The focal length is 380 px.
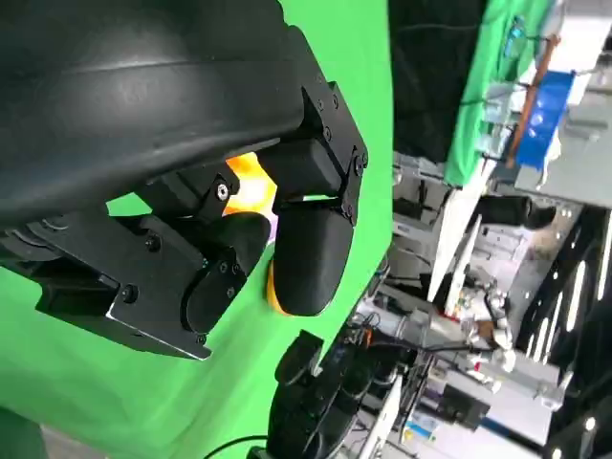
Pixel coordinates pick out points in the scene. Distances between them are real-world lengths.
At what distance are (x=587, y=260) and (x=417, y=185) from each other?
189.3cm

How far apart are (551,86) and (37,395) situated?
1.090m

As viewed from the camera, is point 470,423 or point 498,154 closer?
point 498,154

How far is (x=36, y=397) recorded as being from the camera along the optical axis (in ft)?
0.798

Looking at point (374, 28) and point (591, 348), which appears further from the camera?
point (591, 348)

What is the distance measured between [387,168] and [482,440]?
13.022 feet

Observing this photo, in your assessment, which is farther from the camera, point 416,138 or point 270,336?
point 416,138

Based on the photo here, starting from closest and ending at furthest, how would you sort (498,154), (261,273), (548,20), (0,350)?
1. (0,350)
2. (261,273)
3. (498,154)
4. (548,20)

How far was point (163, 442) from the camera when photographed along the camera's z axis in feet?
1.222

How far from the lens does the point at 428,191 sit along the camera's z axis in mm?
3956

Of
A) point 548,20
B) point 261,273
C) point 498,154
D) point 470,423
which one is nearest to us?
point 261,273

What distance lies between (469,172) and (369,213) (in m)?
0.497

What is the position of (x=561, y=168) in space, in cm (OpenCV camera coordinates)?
(89.3, -22.3, 132.9)

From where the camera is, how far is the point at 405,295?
11.497 ft

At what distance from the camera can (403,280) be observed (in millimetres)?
4186

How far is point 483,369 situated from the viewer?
9.485 feet

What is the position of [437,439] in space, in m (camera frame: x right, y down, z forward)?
(1.242, 2.059, 3.670)

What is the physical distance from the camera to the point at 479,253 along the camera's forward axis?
14.691ft

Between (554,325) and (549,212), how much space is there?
1.574 meters

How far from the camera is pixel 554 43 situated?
1027 mm

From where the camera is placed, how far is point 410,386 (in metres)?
3.525

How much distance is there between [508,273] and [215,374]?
466.5 cm

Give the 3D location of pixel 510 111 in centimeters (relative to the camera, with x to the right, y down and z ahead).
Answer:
(49.4, -29.8, 92.8)
